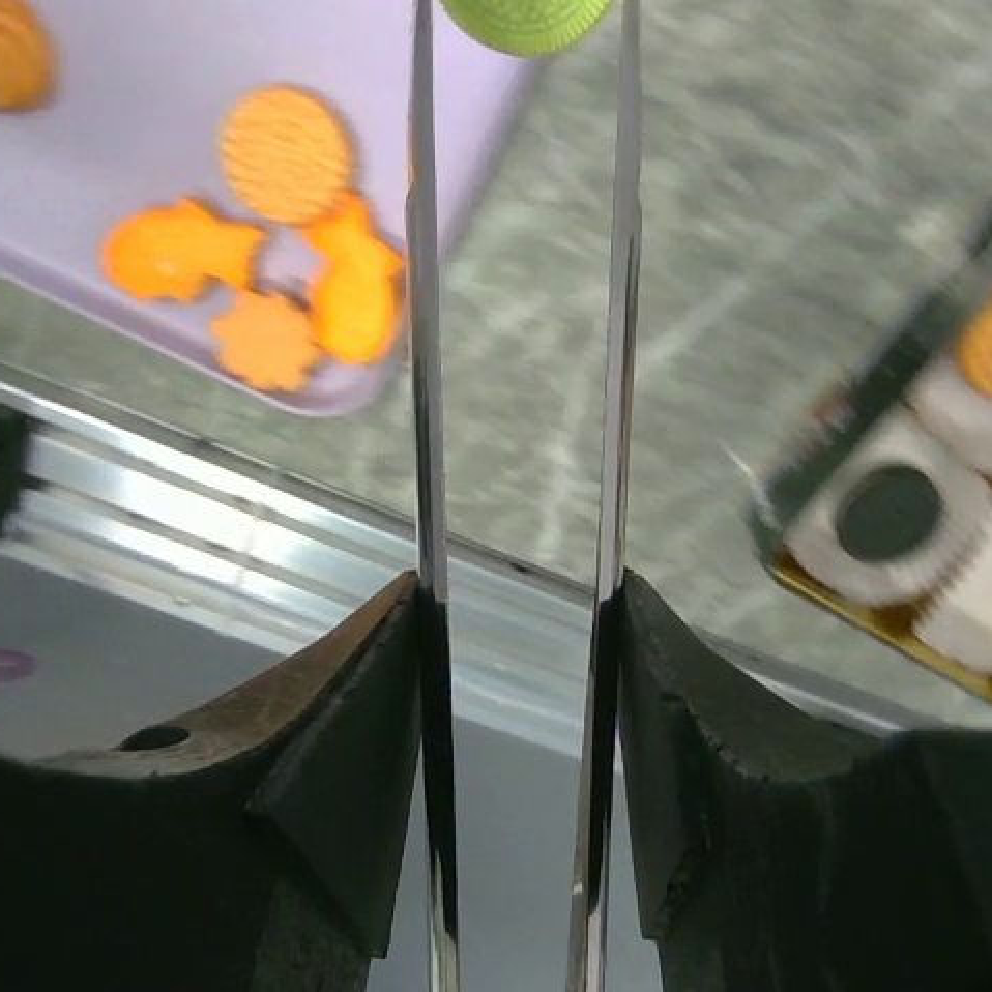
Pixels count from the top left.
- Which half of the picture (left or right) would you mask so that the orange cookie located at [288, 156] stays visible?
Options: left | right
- right
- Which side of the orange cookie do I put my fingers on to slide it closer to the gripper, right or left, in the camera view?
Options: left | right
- left
